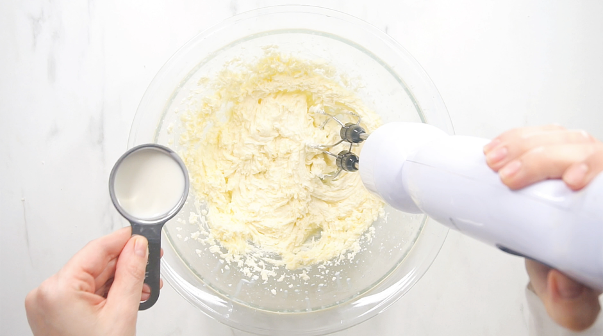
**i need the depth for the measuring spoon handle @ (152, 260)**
The depth of the measuring spoon handle @ (152, 260) is 11.9 inches.

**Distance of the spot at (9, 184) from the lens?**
Relative to the camera, the spot at (9, 184) sits at a depth of 17.7 inches.

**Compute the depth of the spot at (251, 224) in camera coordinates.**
Seen from the camera, the spot at (251, 224) lies at a depth of 17.0 inches.

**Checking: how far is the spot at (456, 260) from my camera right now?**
The camera's distance to the spot at (456, 260) comes out to 17.8 inches.

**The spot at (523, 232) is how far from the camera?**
Relative to the camera, the spot at (523, 232) sits at a depth of 7.6 inches.

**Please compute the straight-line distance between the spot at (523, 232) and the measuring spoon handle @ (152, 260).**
Going straight from the spot at (523, 232) to the measuring spoon handle @ (152, 260) covers 9.5 inches.

